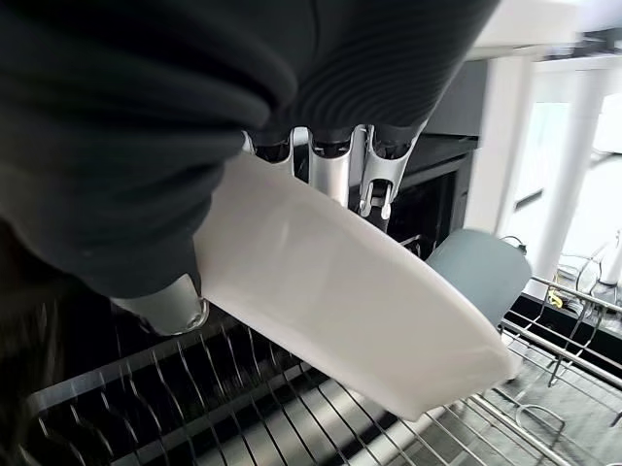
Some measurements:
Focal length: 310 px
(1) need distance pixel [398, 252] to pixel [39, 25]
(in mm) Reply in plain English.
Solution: Measured point to point, pixel [398, 252] and pixel [39, 25] are 85mm apart.
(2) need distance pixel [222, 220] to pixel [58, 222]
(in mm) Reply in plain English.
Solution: Measured point to point, pixel [222, 220] and pixel [58, 222] are 41mm apart.
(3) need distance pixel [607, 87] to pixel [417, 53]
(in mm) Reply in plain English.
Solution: Measured point to point, pixel [607, 87] and pixel [417, 53] are 653mm apart.
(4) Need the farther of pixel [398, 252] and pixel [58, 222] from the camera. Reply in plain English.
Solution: Between pixel [398, 252] and pixel [58, 222], the one lying at greater depth is pixel [398, 252].
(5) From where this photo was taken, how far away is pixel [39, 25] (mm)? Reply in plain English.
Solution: In this image, the depth of pixel [39, 25] is roughly 33mm.
